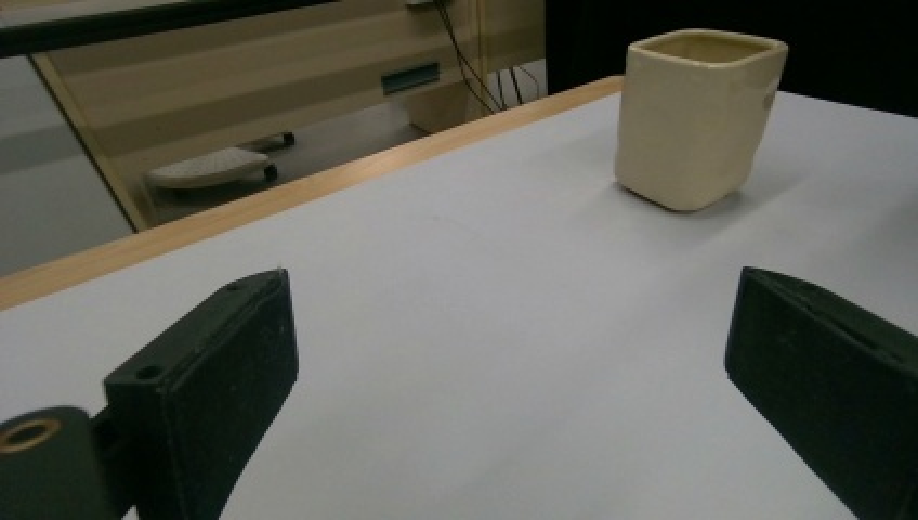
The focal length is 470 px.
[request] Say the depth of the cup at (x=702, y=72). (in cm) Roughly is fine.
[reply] 28
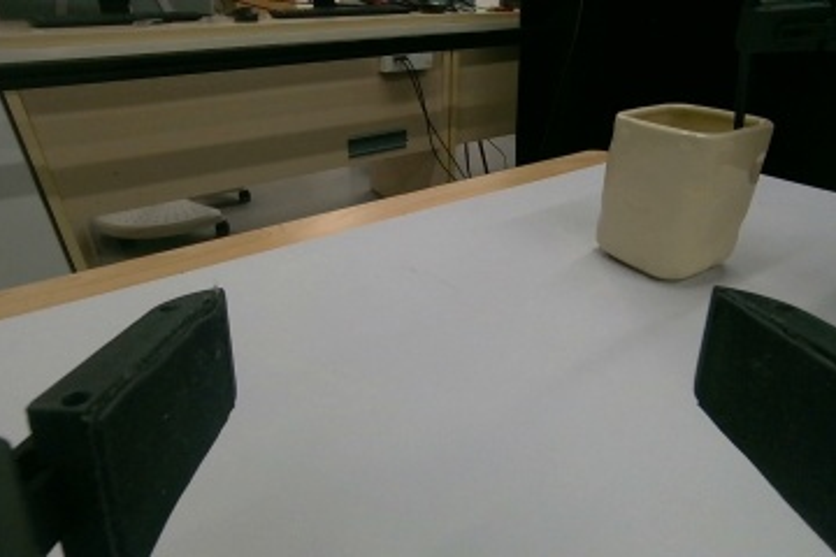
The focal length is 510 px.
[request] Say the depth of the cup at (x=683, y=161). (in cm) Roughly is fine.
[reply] 31
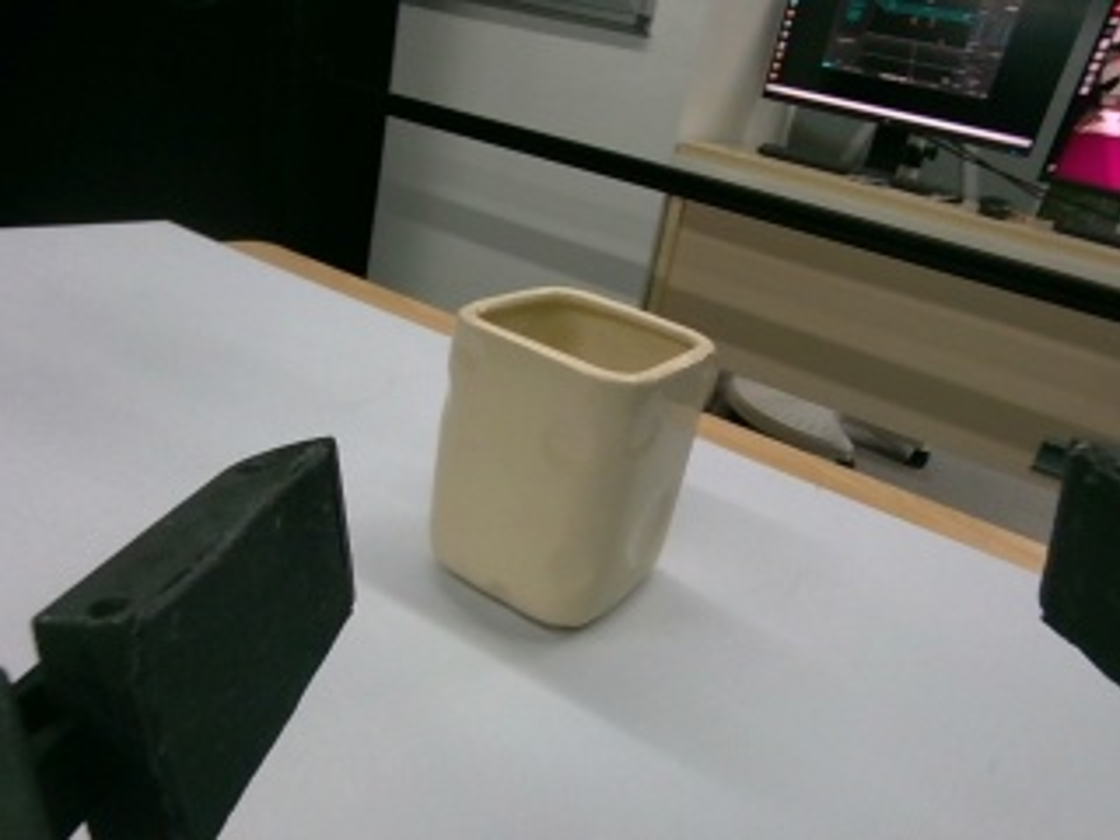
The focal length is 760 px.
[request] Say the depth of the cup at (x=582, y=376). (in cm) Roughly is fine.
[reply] 24
